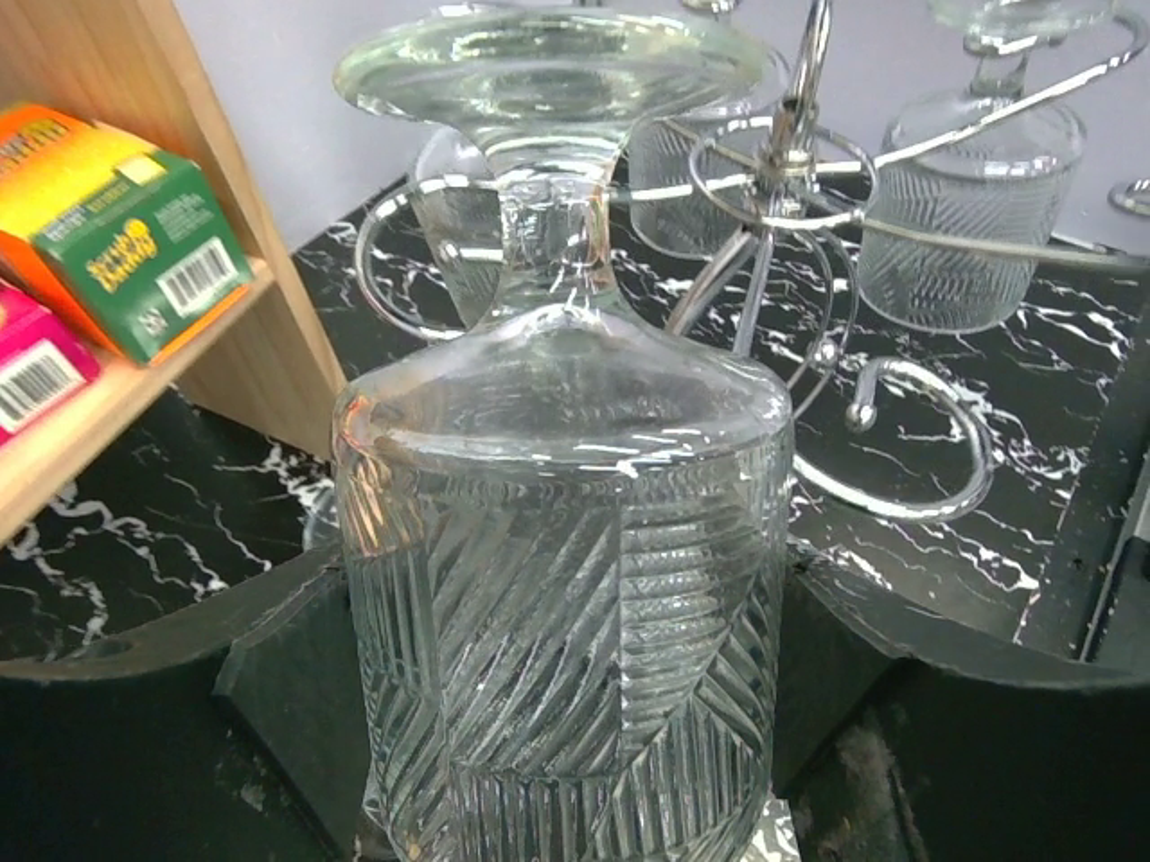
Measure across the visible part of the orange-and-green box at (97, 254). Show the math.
True span ≈ 8.7 cm
Opposite edges: (66, 321), (150, 144)
Span in pixels = sqrt((150 - 66)^2 + (321 - 144)^2) = 196 px
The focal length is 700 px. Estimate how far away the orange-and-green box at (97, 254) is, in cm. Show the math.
Depth = focal length * true span / span in pixels = 700 * 8.7 / 196 = 31.1 cm
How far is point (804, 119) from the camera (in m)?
0.200
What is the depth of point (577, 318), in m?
0.093
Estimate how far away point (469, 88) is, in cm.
8.4
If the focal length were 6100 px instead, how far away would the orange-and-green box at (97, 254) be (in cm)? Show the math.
Depth = focal length * true span / span in pixels = 6100 * 8.7 / 196 = 270.8 cm
